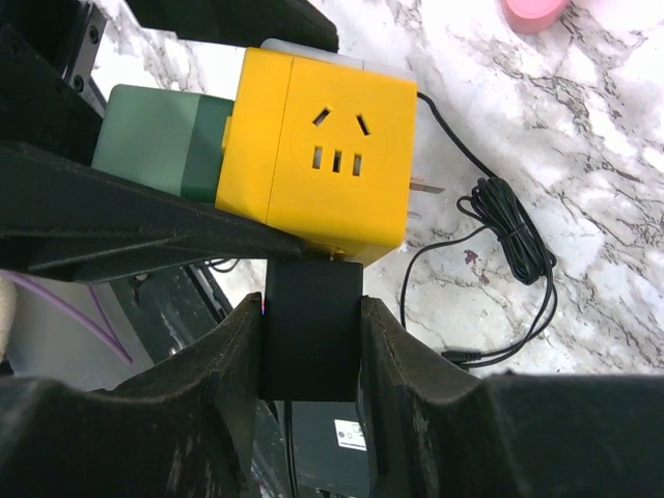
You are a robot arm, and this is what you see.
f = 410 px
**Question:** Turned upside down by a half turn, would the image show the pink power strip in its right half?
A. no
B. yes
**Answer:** A. no

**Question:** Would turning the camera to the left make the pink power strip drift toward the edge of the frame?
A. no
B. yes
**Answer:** B. yes

